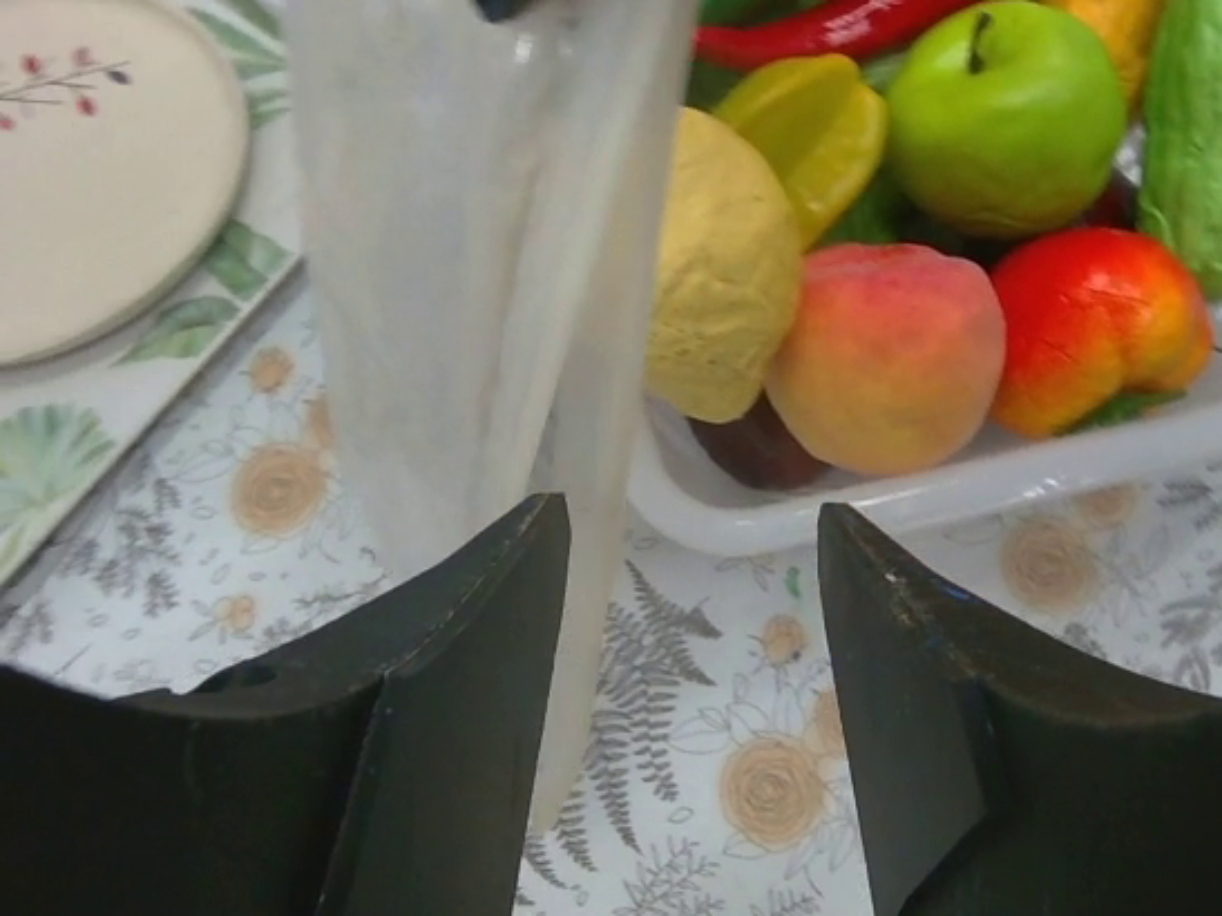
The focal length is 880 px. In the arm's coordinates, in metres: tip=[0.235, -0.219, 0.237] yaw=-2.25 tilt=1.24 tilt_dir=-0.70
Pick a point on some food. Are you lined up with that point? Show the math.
Food: pixel (1218, 83)
Where the gripper would land if lowered straight down: (667, 652)
Gap right in the picture ≈ 0.178 m
Gap up in the picture ≈ 0.171 m
Picture right, in the arm's axes = (cos(yaw), sin(yaw)) = (cos(-2.25), sin(-2.25)) = (-0.628, -0.778)
Picture up, in the arm's axes = (-sin(yaw), cos(yaw)) = (0.778, -0.628)
Move = gap right · picture right + gap up · picture up = 0.178 · (-0.628, -0.778) + 0.171 · (0.778, -0.628) = (0.021, -0.246) m
New position = tip + move = (0.235, -0.219) + (0.021, -0.246) = (0.256, -0.465) m
Distance to move = √(0.021² + (-0.246)²) = 0.247 m
Lined up (within 0.02 m)? 0.247 ≥ 0.02, so no
